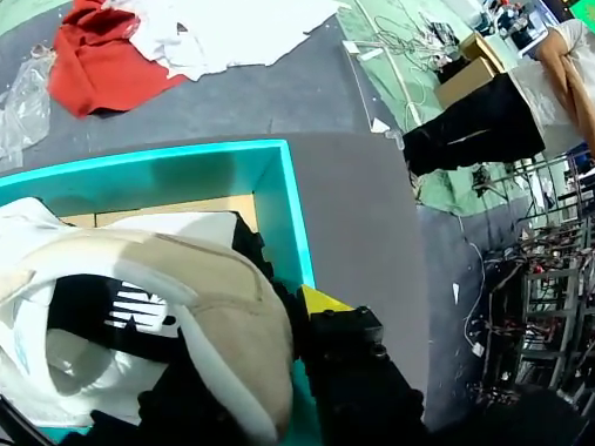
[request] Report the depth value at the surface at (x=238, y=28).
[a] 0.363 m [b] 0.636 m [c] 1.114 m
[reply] [c]
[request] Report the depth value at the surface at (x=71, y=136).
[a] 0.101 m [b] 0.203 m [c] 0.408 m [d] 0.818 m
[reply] [d]
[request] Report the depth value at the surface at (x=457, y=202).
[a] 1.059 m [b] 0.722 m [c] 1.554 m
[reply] [c]
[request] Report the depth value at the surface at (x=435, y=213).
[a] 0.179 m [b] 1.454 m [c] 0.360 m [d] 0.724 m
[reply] [b]
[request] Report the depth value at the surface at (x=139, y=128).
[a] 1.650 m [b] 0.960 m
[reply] [b]
